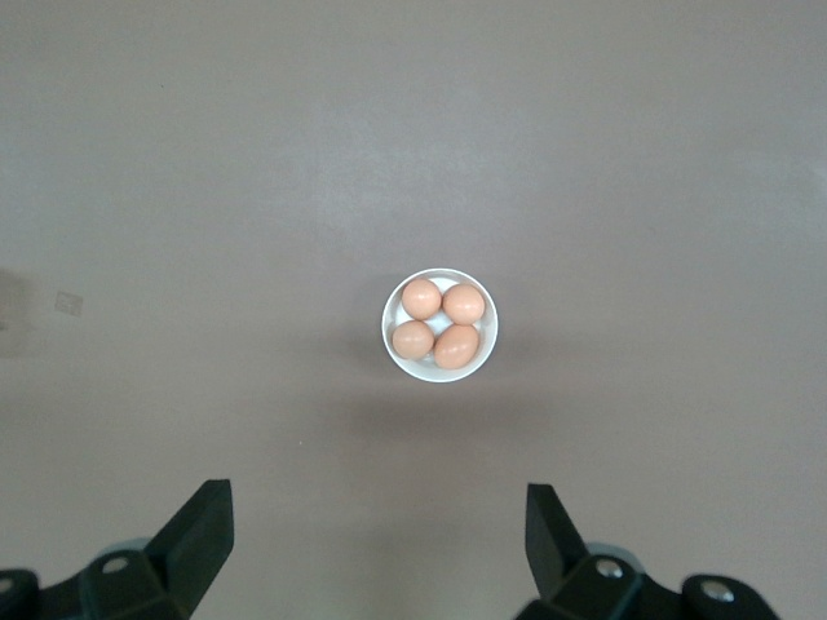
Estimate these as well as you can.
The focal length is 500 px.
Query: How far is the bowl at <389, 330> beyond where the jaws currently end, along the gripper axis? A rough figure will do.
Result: Roughly 36cm.
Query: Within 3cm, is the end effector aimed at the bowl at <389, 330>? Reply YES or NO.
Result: YES.
